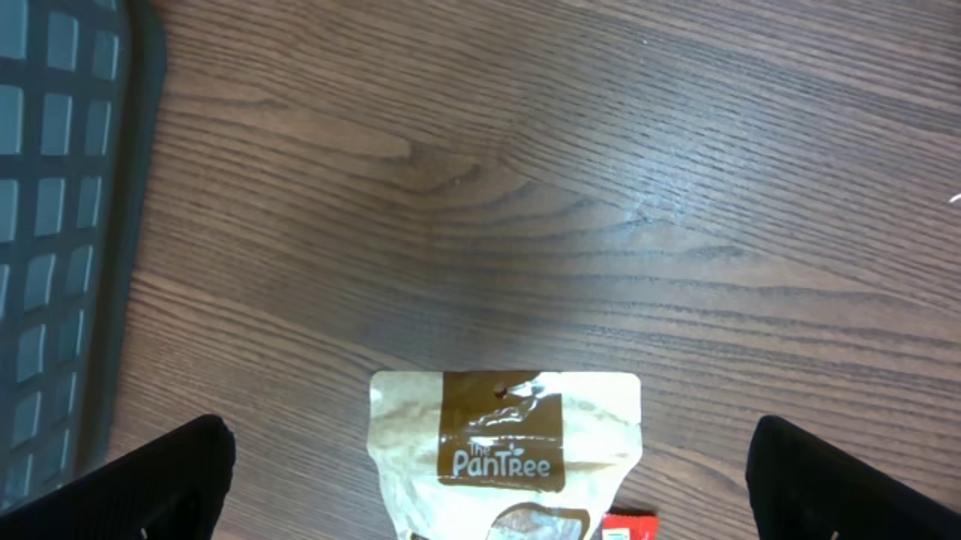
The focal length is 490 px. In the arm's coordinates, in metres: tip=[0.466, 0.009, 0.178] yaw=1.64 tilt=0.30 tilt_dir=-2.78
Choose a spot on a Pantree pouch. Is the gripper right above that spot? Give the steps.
Pantree pouch: pixel (505, 447)
Spot straight below the gripper: (510, 278)
Gap right in the picture: about 0.000 m
Gap up in the picture: about -0.091 m
Picture right, in the arm's axes = (cos(yaw), sin(yaw)) = (cos(1.64), sin(1.64)) = (-0.069, 0.998)
Picture up, in the arm's axes = (-sin(yaw), cos(yaw)) = (-0.998, -0.069)
Move = gap right * picture right + gap up * picture up = 0.000 * (-0.069, 0.998) + (-0.091) * (-0.998, -0.069) = (0.091, 0.006) m
Target = tip + move = (0.466, 0.009) + (0.091, 0.006) = (0.557, 0.015) m
Distance to move = sqrt(0.091^2 + 0.006^2) = 0.091 m
Lined up (within 0.02 m)? 0.091 >= 0.02, so no
